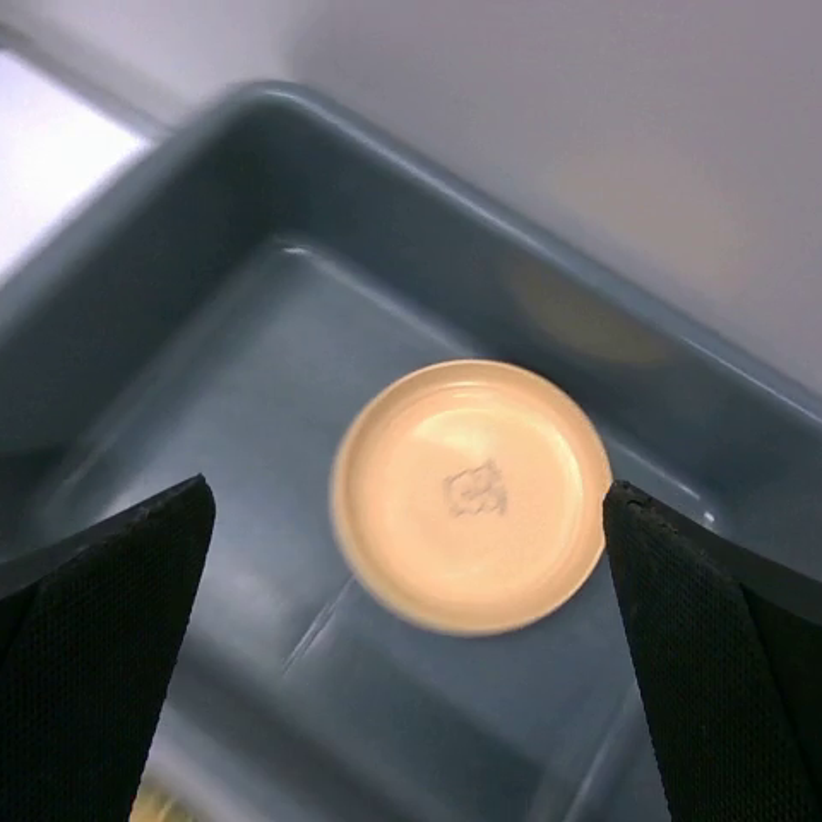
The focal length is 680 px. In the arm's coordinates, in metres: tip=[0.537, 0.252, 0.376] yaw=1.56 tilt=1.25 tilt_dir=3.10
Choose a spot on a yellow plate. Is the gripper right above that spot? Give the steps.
Yellow plate: pixel (473, 475)
Going straight down, the gripper lands at: (374, 615)
Gap right in the image ~ 0.070 m
Gap up in the image ~ 0.102 m
Image right, in the arm's axes = (cos(yaw), sin(yaw)) = (cos(1.56), sin(1.56)) = (0.011, 1.000)
Image up, in the arm's axes = (-sin(yaw), cos(yaw)) = (-1.000, 0.011)
Move = gap right * image right + gap up * image up = 0.070 * (0.011, 1.000) + 0.102 * (-1.000, 0.011) = (-0.101, 0.071) m
New position = tip + move = (0.537, 0.252) + (-0.101, 0.071) = (0.436, 0.323) m
Length of the move = sqrt((-0.101)**2 + 0.071**2) = 0.123 m
Lined up (within 0.02 m)? 0.123 >= 0.02, so no
